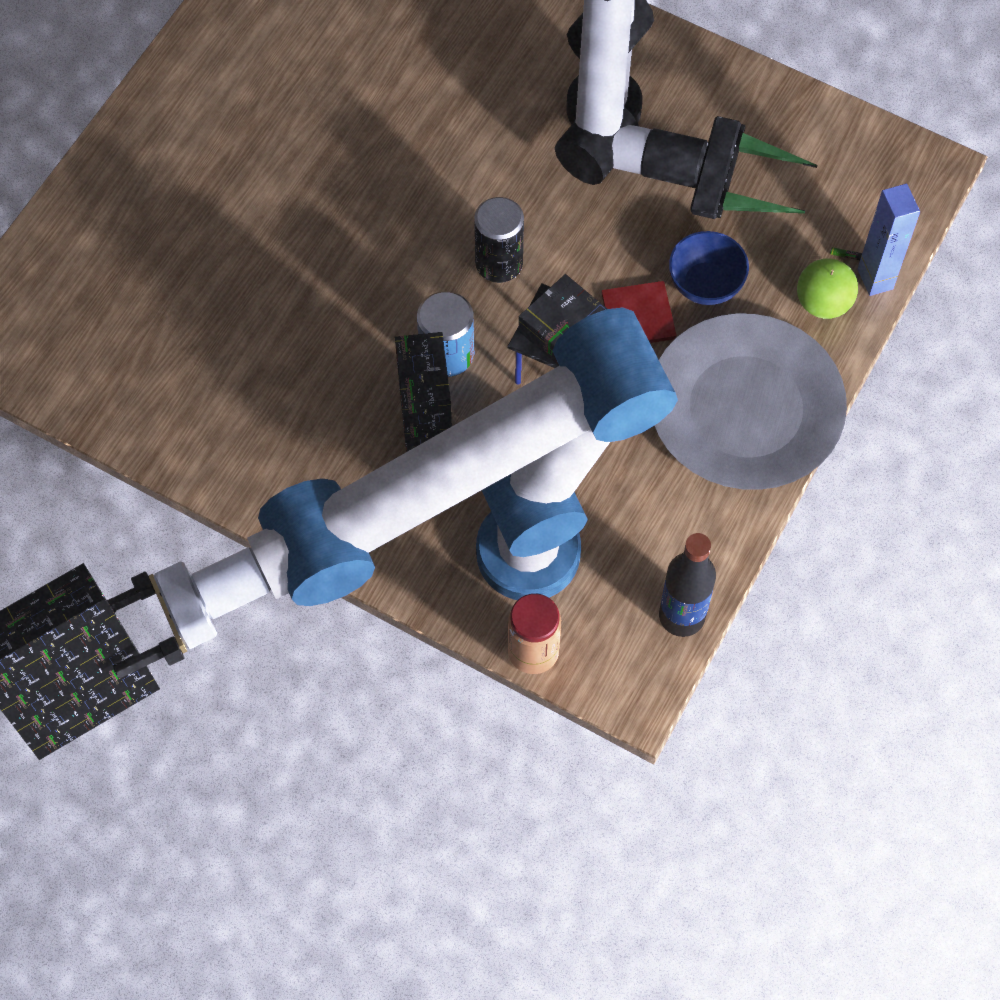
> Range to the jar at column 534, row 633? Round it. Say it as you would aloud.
eight feet
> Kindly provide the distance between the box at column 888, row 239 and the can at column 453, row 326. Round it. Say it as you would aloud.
two feet
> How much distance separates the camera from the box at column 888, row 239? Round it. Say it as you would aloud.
nine feet
